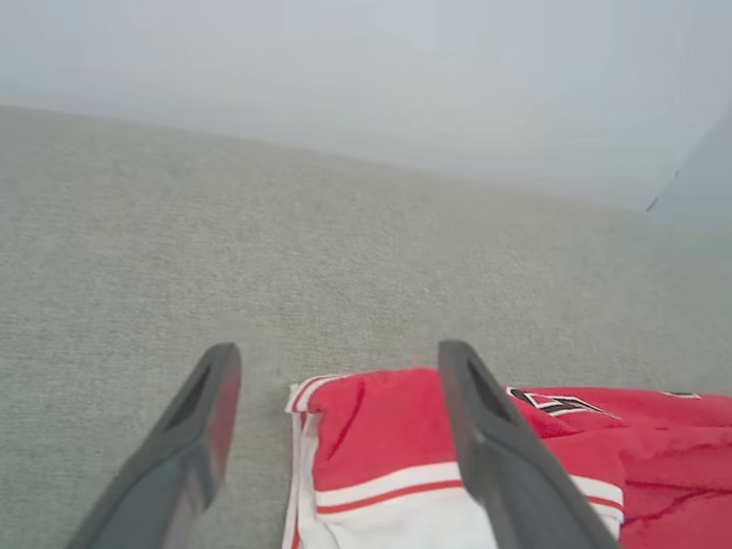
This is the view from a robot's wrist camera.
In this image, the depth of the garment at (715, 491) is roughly 0.301 metres.
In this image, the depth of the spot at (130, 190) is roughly 0.370 metres.
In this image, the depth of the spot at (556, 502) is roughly 0.067 metres.
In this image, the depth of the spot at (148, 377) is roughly 0.267 metres.
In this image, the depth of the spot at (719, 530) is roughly 0.273 metres.
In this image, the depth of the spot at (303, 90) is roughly 0.640 metres.
